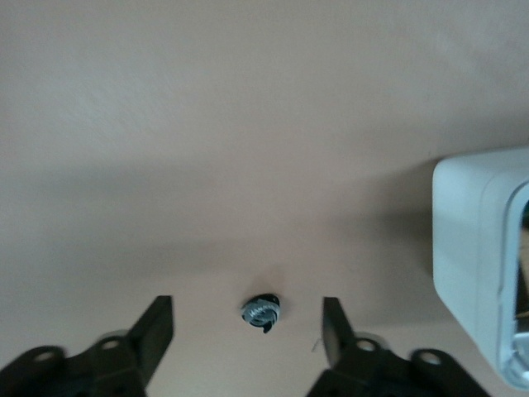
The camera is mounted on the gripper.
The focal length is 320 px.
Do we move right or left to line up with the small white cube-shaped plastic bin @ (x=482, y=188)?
right
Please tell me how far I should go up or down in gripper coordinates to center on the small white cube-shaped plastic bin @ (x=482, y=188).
up 6.7 centimetres
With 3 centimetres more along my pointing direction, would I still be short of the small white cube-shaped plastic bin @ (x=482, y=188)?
yep
